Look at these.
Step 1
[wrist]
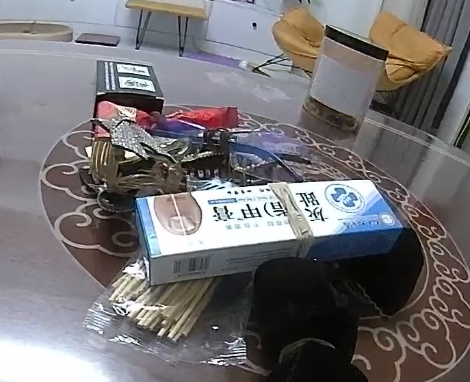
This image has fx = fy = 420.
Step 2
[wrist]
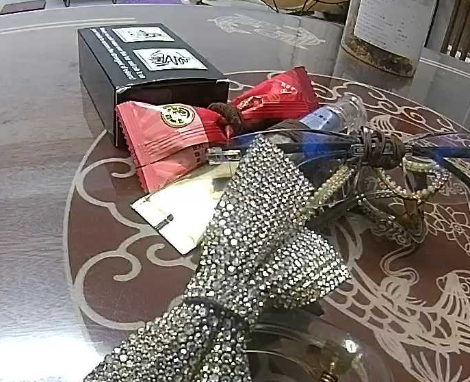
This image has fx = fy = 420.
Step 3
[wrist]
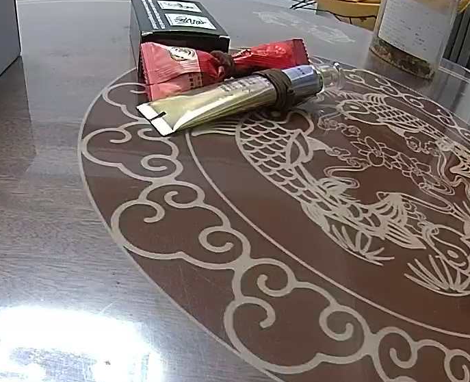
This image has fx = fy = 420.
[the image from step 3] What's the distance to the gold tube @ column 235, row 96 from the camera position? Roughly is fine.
The gold tube @ column 235, row 96 sits about 9 inches away.
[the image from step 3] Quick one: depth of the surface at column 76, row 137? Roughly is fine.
The depth is 8 inches.
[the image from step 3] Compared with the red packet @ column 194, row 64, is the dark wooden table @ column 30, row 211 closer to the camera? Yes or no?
yes
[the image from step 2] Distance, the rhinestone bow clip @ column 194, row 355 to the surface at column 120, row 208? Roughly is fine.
About 4 inches apart.
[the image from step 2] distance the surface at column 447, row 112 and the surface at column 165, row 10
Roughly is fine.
It's about 12 inches.
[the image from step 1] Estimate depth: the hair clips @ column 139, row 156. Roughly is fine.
Somewhere near 10 inches.
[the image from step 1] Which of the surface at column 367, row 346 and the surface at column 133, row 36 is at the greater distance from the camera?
The surface at column 133, row 36, by depth.
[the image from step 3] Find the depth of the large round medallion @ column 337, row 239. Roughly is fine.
Looks like 7 inches.
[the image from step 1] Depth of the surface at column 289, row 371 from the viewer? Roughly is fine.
It's about 6 inches away.
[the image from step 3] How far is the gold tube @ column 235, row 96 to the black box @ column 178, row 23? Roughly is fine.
About 3 inches apart.
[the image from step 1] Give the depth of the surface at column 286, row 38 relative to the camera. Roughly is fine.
Around 80 inches.
